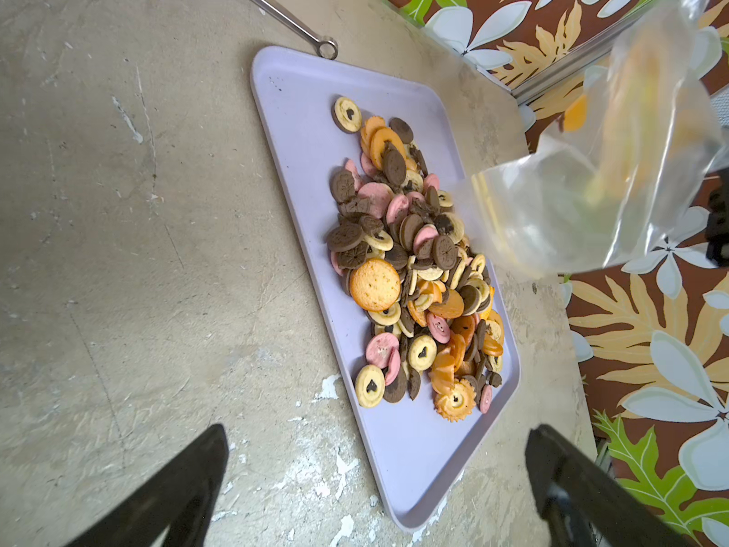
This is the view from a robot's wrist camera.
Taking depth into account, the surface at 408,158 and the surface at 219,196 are 192mm apart.
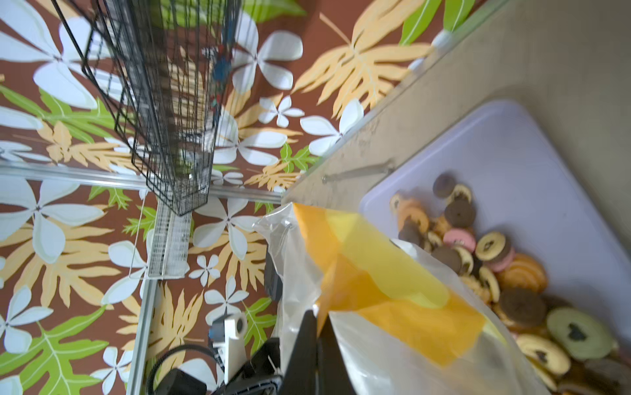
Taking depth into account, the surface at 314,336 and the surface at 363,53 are 384mm apart.
